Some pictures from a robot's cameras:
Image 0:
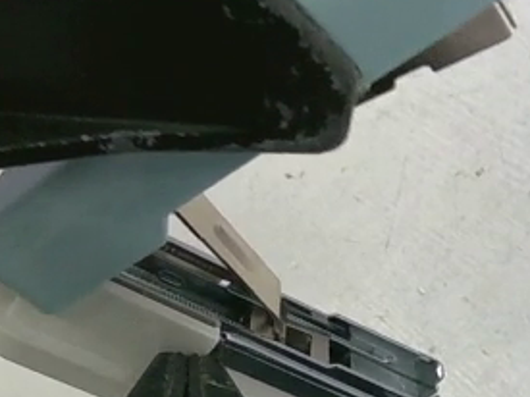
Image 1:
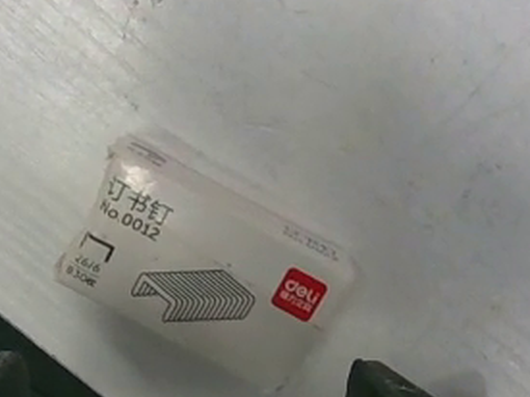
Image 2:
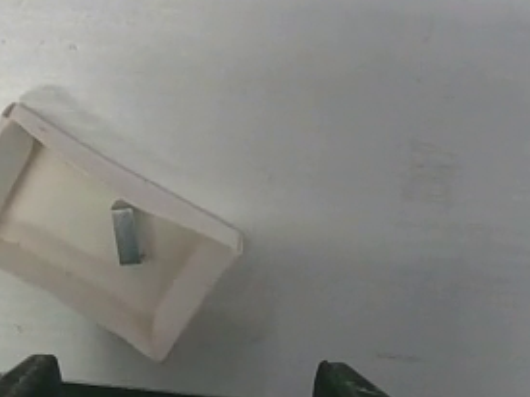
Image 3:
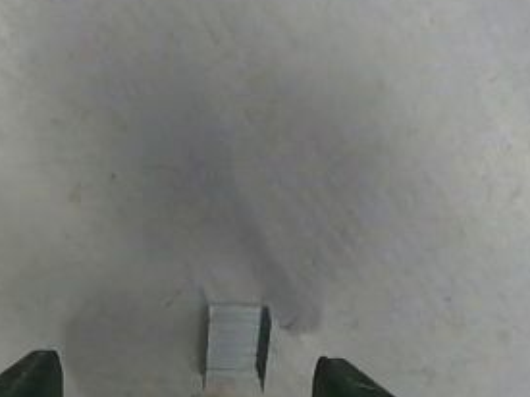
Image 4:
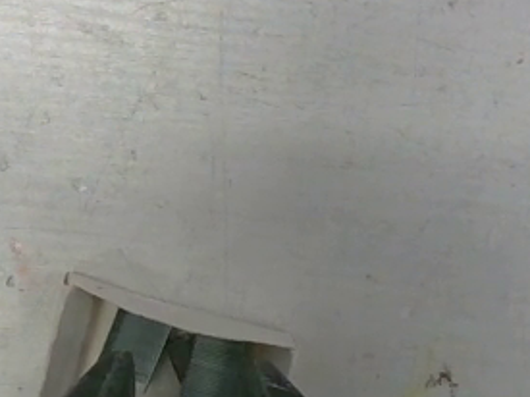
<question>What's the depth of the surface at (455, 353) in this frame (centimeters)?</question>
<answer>Roughly 17.9 cm.</answer>
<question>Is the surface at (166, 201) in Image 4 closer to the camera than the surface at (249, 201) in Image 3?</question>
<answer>No.</answer>
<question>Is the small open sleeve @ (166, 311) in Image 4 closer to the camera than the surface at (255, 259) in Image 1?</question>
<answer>No.</answer>
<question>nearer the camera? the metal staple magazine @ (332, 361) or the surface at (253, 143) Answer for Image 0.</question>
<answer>The surface at (253, 143).</answer>
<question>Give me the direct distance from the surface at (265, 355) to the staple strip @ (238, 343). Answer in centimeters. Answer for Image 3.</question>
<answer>Roughly 0.6 cm.</answer>
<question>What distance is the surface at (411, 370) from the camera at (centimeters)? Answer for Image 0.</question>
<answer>Roughly 19.5 cm.</answer>
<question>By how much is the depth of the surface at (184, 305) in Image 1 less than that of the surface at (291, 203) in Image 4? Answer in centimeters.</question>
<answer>2.4 cm.</answer>
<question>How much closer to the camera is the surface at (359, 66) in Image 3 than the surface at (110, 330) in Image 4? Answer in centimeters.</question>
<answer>3.1 cm.</answer>
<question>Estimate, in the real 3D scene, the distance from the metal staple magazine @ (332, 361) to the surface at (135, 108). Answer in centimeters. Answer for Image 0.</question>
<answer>Roughly 10.4 cm.</answer>
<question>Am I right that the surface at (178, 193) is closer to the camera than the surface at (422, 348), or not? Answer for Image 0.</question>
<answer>Yes.</answer>
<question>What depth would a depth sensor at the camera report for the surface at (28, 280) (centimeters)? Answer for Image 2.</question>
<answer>Roughly 16.0 cm.</answer>
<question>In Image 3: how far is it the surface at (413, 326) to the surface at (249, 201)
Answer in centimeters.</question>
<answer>Roughly 4.6 cm.</answer>
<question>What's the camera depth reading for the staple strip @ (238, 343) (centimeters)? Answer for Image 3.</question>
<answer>Roughly 15.7 cm.</answer>
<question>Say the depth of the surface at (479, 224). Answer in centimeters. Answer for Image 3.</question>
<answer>Roughly 15.2 cm.</answer>
